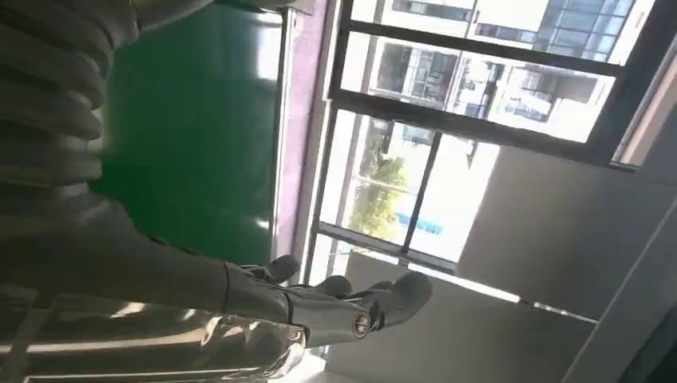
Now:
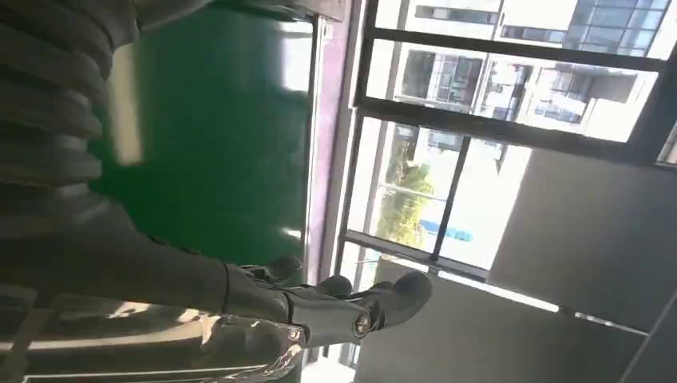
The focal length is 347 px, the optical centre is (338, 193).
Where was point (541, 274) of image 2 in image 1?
[505, 266]
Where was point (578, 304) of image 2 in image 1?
[536, 295]
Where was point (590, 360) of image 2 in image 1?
[547, 347]
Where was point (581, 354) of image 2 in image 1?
[539, 342]
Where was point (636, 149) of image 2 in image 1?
[594, 150]
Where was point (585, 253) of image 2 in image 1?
[546, 246]
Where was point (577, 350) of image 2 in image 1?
[536, 338]
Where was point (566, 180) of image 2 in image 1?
[531, 177]
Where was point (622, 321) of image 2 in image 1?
[575, 310]
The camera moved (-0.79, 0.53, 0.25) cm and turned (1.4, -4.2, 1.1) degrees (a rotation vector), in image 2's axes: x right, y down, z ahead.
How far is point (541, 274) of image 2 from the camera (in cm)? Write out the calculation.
In image 1: (505, 266)
Lens distortion: small
Corrected for the turn = (505, 266) rotated by (-1.4, 4.2, -1.1) degrees = (540, 274)
Shift in x = 540 - 541 = -1 px, too small to triangulate
Depth ≈ 228.4 cm
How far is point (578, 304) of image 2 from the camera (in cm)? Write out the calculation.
In image 1: (536, 295)
Lens distortion: small
Corrected for the turn = (536, 295) rotated by (-1.4, 4.2, -1.1) degrees = (575, 305)
Shift in x = 575 - 578 = -3 px, too small to triangulate
Depth ≈ 224.1 cm
